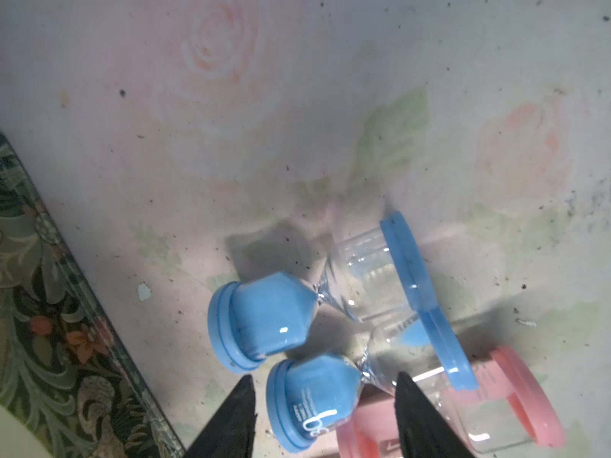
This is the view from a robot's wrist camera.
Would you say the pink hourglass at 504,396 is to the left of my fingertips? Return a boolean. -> false
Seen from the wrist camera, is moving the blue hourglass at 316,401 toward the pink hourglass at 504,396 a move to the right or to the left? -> right
